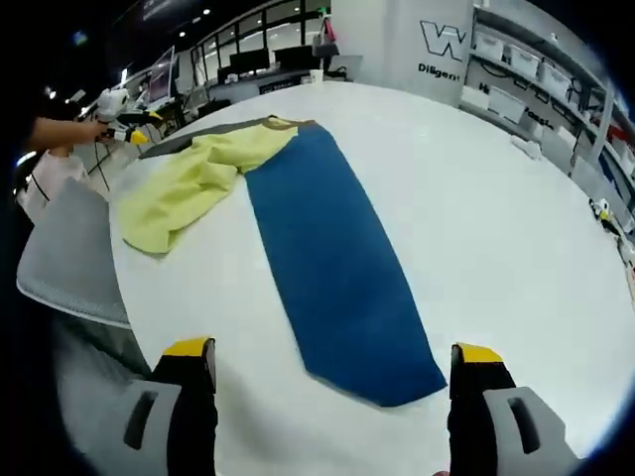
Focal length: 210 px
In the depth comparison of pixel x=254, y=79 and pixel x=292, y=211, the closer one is pixel x=292, y=211.
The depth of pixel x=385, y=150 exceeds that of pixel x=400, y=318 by seventeen centimetres.
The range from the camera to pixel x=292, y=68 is one hundred ninety-five centimetres.
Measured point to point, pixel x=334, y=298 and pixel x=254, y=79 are two hundred forty-six centimetres apart.
